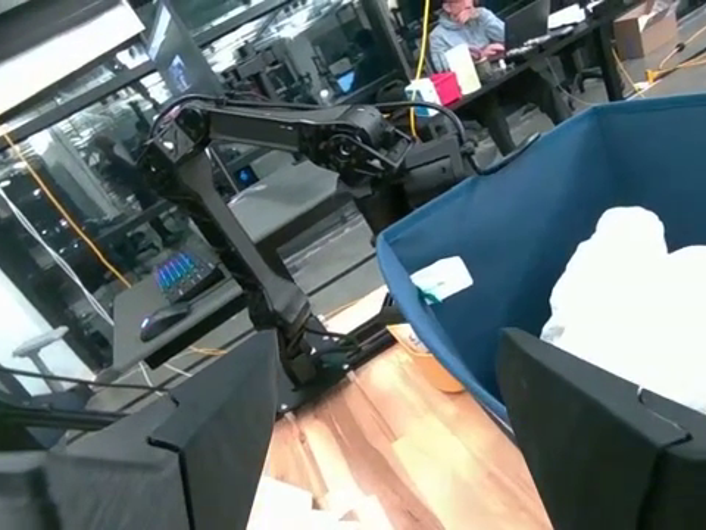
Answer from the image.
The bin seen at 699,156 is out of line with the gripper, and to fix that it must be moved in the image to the left.
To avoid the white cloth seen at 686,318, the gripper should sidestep left.
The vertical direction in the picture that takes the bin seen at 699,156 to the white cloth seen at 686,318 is down.
